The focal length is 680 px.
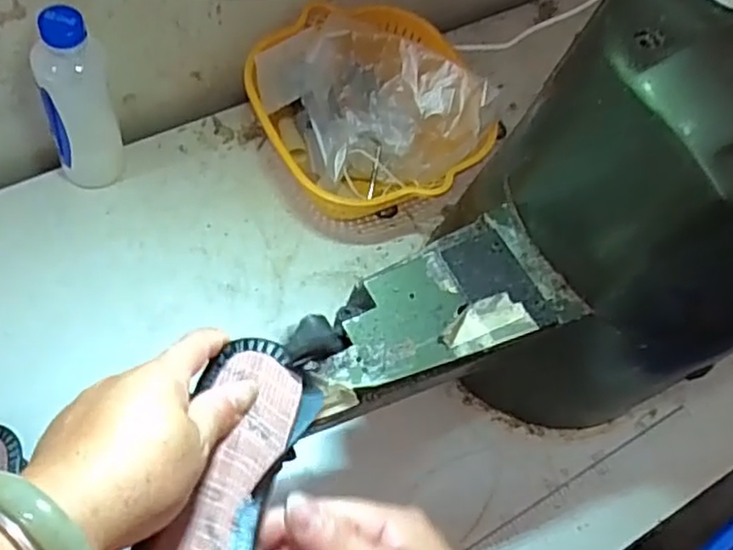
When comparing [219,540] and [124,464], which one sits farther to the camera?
[219,540]

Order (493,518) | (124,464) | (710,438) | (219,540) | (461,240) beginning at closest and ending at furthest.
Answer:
(124,464)
(219,540)
(461,240)
(493,518)
(710,438)

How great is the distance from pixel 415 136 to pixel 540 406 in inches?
10.27

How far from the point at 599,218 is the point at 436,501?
0.857 feet

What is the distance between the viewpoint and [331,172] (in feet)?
1.955

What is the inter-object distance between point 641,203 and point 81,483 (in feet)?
1.117

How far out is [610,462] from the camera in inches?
22.85

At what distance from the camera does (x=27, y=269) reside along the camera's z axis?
21.75 inches

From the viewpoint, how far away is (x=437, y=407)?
22.87 inches

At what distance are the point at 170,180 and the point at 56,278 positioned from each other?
13.7 centimetres

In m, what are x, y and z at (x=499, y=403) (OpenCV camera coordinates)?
(0.111, 0.108, 0.583)

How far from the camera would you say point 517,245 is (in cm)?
43.8

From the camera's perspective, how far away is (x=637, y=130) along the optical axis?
41.0 centimetres

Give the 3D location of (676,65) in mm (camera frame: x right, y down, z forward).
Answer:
(148, -100, 340)

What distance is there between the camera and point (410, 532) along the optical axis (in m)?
0.316

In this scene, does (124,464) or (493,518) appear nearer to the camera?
(124,464)

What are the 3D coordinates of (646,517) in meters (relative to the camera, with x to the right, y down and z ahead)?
(0.224, 0.195, 0.566)

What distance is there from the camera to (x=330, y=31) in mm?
608

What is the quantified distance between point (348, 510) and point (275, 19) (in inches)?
18.35

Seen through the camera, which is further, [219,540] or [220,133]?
[220,133]

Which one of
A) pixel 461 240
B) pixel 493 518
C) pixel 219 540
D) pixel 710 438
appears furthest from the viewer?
pixel 710 438

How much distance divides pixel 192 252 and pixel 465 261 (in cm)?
26.9

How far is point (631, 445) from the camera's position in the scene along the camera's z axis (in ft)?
1.933
